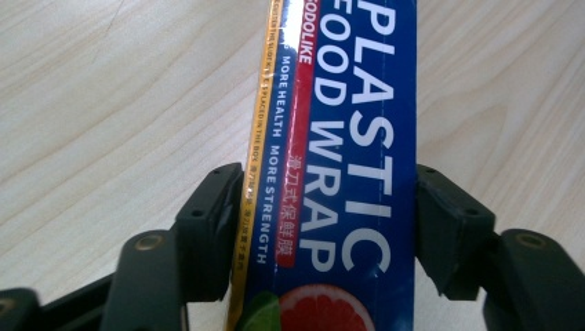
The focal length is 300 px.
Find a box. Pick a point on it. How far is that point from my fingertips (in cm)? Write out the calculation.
Where the fingertips would meet: pixel (318, 185), depth ≈ 11.4 cm
Box: pixel (323, 275), depth ≈ 7.6 cm
Ahead = object depth − fingertip depth = 7.6 − 11.4 = -3.8 cm
Right of the fingertips ≈ -0.2 cm
Down from the fingertips ≈ 2.1 cm
Total distance = √(ahead² + right² + down²) = √((-3.8)² + (-0.2)² + 2.1²) = 4.3 cm
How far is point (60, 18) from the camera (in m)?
0.14
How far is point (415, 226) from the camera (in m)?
0.09
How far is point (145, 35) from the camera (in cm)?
14.4
